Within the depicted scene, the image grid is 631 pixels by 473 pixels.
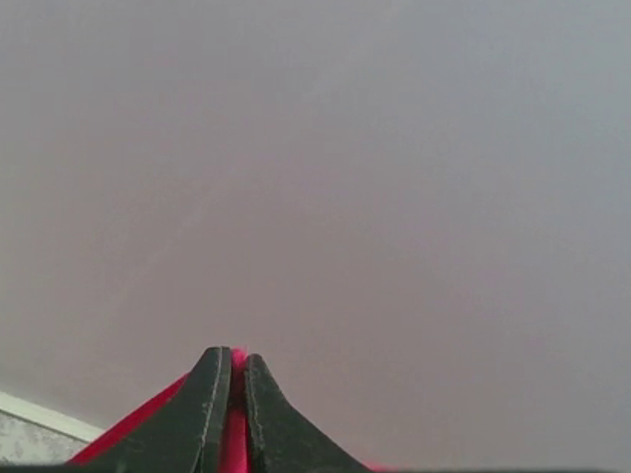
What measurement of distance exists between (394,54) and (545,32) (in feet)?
0.31

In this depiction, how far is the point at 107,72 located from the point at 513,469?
0.70m

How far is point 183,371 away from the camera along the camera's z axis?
59.1 cm

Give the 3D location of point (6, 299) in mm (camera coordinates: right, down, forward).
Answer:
(-273, 54, 501)

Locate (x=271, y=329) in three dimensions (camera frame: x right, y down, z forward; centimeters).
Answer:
(-4.2, 8.9, 56.6)

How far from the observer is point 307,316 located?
0.56m

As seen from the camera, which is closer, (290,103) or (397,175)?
(290,103)

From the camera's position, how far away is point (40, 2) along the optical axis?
0.35 metres

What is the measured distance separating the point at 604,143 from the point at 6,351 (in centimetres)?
54.1

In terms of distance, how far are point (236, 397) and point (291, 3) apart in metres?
0.30

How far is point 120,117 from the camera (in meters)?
0.41

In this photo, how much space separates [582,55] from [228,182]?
25.0 cm

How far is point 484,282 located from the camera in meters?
0.55

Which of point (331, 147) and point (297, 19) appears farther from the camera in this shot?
point (331, 147)

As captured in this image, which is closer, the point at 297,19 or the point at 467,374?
the point at 297,19

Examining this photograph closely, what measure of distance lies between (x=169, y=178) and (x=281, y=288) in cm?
14.8

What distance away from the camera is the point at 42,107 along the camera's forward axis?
394mm

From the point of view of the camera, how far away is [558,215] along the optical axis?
50.9 centimetres

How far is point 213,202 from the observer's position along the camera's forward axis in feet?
1.52

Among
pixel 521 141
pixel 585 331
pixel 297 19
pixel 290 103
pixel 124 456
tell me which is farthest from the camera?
pixel 585 331

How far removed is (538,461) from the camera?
0.78 meters

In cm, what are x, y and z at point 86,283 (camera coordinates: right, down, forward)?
(-19.8, 4.0, 50.0)

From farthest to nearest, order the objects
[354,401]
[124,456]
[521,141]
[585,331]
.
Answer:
[354,401] → [585,331] → [521,141] → [124,456]
